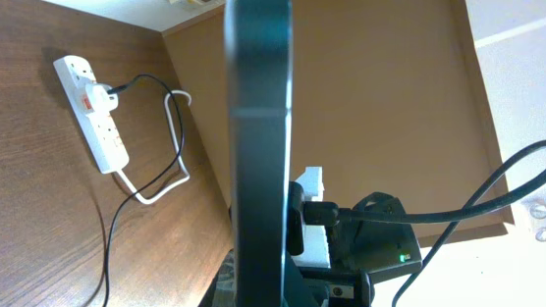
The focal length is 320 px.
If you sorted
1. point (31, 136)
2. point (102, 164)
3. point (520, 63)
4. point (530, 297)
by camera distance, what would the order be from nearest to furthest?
1. point (31, 136)
2. point (102, 164)
3. point (520, 63)
4. point (530, 297)

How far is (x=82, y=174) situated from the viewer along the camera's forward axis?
50.3cm

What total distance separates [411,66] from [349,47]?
16.9 centimetres

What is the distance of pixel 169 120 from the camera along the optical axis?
83.2 centimetres

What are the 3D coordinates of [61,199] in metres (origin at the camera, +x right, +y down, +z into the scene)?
(-0.309, 0.067, 0.451)

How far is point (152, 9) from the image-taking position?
2.466ft

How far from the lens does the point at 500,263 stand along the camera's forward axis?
2.274m

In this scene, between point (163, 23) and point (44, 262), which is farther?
point (163, 23)

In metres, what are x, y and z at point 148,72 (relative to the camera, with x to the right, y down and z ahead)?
(-0.320, -0.210, 0.807)

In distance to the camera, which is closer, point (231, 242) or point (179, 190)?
point (179, 190)

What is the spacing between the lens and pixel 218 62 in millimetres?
952

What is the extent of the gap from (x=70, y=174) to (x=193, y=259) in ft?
1.240

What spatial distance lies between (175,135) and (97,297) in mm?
455

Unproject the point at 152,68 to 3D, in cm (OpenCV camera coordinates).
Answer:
(-31.9, -22.6, 83.0)

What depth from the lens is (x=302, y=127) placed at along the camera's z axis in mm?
913

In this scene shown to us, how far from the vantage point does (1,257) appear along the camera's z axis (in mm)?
353

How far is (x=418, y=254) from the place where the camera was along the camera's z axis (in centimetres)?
26.5

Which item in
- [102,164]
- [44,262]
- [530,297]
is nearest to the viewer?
[44,262]

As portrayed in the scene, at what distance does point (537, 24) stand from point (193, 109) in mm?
1873

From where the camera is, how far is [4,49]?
43.1cm

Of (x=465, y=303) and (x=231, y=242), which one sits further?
(x=465, y=303)

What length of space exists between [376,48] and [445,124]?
0.268m

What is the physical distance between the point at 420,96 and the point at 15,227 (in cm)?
87.9
